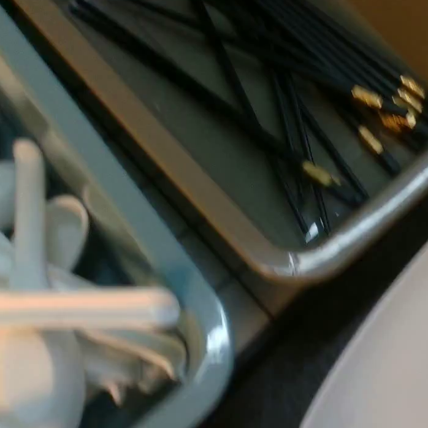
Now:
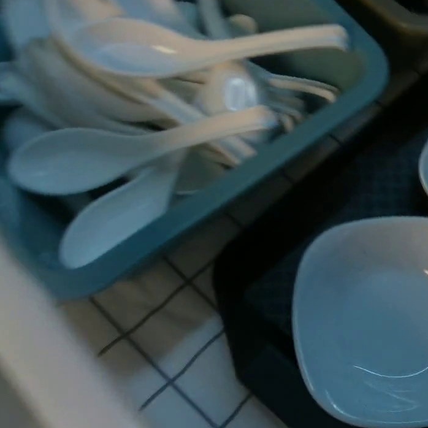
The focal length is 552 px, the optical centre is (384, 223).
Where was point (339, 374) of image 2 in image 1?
out of view
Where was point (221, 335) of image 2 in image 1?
out of view
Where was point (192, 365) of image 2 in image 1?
out of view
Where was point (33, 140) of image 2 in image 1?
out of view
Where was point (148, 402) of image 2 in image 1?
out of view
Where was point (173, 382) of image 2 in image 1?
out of view
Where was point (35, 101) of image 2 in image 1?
out of view
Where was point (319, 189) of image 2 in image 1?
out of view
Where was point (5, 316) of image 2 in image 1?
out of view
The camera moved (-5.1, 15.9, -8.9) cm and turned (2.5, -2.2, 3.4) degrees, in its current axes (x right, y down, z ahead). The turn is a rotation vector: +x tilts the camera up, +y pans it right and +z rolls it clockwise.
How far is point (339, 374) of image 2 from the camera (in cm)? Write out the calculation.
Same point in image 1: out of view, so can't triangulate
Depth by eye ~ 30.6 cm
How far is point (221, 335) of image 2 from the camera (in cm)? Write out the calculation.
Same point in image 1: out of view, so can't triangulate
Depth by eye ~ 32.6 cm
